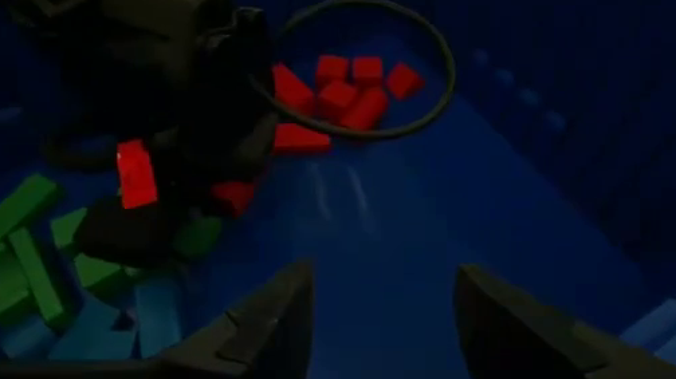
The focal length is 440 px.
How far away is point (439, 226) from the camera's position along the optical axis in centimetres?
38.1

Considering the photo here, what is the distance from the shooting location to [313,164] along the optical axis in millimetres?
423

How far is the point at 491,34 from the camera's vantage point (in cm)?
39.6

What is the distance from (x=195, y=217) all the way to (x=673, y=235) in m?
0.363

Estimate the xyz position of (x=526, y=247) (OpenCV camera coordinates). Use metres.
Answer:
(0.159, 0.049, 0.365)

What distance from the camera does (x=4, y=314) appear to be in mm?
309

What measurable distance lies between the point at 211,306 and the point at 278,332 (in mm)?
291

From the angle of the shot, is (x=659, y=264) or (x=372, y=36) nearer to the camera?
(x=659, y=264)

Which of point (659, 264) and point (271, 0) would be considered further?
point (271, 0)

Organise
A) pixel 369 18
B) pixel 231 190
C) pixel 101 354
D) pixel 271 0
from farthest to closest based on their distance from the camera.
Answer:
1. pixel 369 18
2. pixel 271 0
3. pixel 231 190
4. pixel 101 354

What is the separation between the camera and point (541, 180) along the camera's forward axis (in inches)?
15.89

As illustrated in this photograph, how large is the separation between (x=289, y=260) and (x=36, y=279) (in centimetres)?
19.0

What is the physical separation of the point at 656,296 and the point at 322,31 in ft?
1.329

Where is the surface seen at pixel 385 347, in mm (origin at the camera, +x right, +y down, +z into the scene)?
(35, 117, 318)

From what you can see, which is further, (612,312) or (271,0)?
(271,0)

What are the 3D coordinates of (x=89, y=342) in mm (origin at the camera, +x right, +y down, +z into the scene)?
(-179, 110, 305)

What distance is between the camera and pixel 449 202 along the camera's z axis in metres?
0.395

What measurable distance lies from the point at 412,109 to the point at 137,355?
0.341 meters

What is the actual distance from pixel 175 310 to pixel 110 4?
0.207 meters

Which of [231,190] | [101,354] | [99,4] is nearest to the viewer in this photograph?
[99,4]

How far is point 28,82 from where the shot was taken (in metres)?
0.367

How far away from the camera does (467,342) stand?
0.095 metres

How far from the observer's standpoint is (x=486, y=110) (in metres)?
0.441
